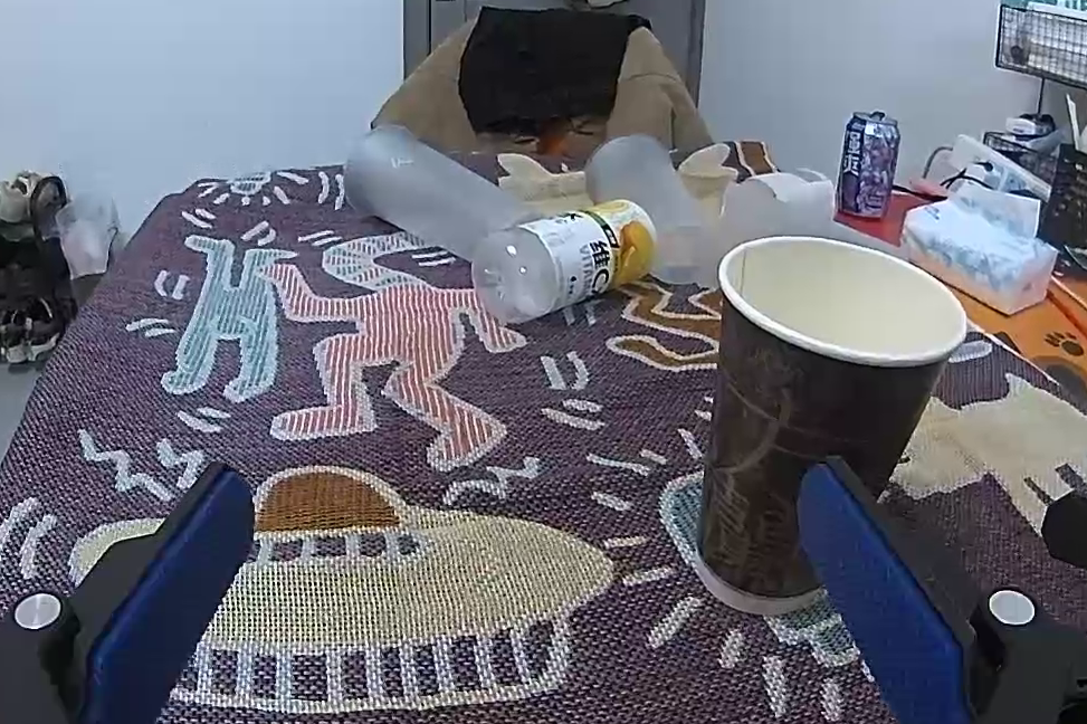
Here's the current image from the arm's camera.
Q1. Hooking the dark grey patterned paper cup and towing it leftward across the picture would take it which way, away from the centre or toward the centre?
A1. Toward the centre.

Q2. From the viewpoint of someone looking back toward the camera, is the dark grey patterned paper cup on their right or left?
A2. Left.

